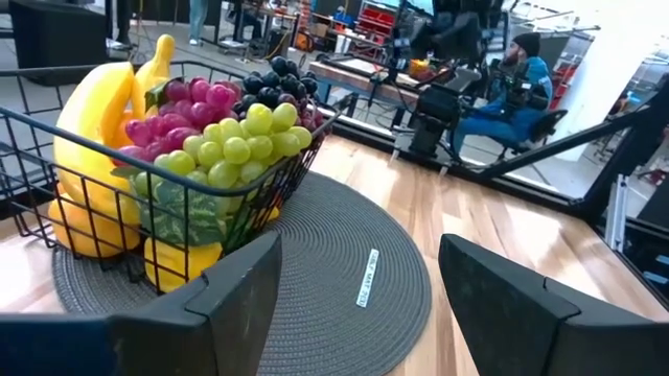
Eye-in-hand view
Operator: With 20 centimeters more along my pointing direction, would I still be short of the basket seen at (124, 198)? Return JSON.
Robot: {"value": false}
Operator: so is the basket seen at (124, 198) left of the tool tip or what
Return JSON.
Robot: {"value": true}
